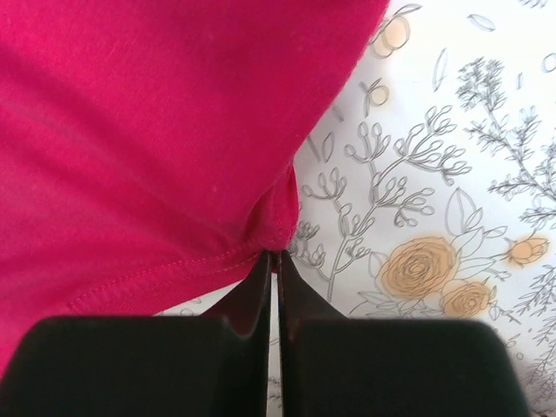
* **measured depth of the spot at (391, 298) (centimeters):** 17.6
* **distance camera to the spot at (254, 131) (centimeters):** 12.3
* **camera proximity the spot at (541, 157) vs the spot at (87, 53):** spot at (87, 53)
* **the spot at (435, 209) depth (from camera) (centimeters):** 15.1
* **the spot at (254, 131) distance from the spot at (391, 298) (centimeters):** 11.2
